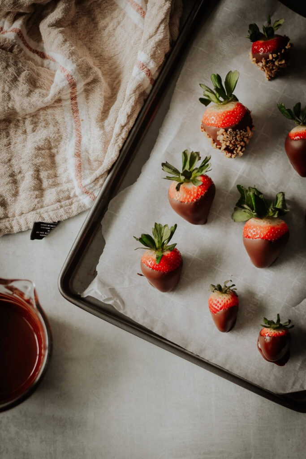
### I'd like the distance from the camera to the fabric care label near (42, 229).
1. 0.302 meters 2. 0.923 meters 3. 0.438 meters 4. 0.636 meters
3. 0.438 meters

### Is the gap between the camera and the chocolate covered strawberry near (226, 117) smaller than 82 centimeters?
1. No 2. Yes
2. Yes

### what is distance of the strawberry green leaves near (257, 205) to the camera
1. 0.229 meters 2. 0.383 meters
2. 0.383 meters

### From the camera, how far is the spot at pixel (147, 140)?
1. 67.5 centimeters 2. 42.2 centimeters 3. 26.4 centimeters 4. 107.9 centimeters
2. 42.2 centimeters

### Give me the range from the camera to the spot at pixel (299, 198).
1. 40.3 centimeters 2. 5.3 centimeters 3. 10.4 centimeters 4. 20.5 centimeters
1. 40.3 centimeters

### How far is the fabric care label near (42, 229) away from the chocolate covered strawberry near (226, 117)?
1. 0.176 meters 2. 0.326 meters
1. 0.176 meters

